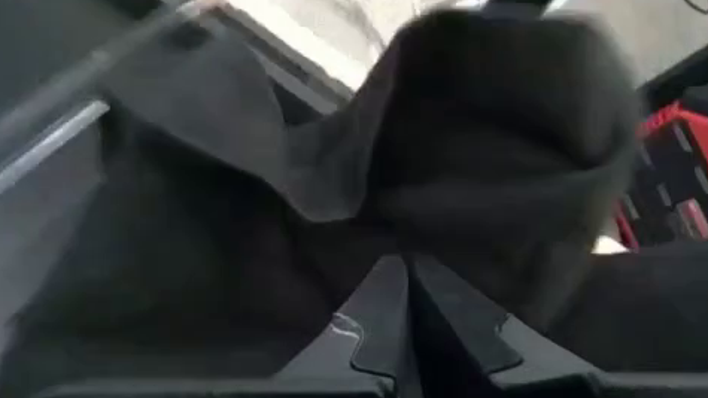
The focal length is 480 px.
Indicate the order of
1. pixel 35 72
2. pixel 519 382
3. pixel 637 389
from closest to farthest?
1. pixel 637 389
2. pixel 519 382
3. pixel 35 72

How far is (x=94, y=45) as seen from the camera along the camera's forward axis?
203 mm

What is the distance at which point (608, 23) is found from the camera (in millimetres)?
1509

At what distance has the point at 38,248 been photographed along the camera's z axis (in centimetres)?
17.5

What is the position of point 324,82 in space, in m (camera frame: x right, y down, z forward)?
(-0.012, -0.049, 0.203)

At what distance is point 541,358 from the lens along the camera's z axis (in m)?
0.061

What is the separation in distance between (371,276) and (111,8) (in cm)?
18.6

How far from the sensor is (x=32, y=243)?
0.575ft

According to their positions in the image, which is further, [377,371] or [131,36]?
[131,36]

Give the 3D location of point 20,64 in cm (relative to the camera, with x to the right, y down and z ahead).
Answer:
(-13.1, -5.3, 19.3)

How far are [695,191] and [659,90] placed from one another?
0.390 meters

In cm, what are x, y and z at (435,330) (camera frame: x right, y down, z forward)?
(1.4, 2.2, 8.0)

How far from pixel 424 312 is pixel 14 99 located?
18.5cm

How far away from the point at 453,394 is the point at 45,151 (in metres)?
0.180

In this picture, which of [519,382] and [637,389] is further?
[519,382]

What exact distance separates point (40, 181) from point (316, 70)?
11.3cm

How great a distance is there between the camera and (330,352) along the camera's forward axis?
0.064 m

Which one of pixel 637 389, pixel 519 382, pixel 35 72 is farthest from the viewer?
pixel 35 72

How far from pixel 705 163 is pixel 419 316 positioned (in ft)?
3.832

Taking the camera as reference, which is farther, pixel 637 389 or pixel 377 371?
pixel 377 371

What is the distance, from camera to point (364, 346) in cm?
6.5

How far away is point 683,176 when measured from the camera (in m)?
1.041

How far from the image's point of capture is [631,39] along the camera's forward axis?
1.513 metres
